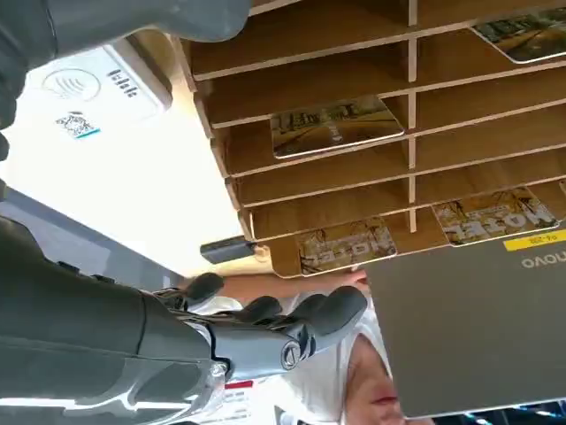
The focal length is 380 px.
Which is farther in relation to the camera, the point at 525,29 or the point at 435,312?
the point at 435,312

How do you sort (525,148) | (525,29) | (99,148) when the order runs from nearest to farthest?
(525,29), (525,148), (99,148)

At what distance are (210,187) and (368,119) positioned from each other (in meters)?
0.27

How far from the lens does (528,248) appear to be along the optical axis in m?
0.39

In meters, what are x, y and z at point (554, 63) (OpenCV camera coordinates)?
(0.125, -0.069, 0.181)

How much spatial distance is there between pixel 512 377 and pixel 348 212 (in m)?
0.22

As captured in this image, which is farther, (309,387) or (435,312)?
(309,387)

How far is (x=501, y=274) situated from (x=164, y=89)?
347 millimetres

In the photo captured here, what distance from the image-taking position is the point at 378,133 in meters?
0.16

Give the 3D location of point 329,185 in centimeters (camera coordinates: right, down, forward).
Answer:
(2.6, -1.5, 22.2)

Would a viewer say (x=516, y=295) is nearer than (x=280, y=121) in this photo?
No

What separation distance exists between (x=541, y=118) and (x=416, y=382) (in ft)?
0.78

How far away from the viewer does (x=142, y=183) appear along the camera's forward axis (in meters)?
0.38

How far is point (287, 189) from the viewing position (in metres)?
0.23

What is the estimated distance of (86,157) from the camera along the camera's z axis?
32.0 centimetres

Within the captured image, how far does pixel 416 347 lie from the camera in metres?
0.36

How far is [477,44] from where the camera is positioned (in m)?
0.19

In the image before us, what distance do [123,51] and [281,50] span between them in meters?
0.10

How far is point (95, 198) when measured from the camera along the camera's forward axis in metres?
0.39

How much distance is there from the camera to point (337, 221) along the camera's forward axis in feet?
0.79

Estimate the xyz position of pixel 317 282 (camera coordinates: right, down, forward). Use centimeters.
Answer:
(6.2, 13.2, 72.1)

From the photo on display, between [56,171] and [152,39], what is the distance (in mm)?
171

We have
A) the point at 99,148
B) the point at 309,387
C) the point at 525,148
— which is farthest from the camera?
the point at 309,387
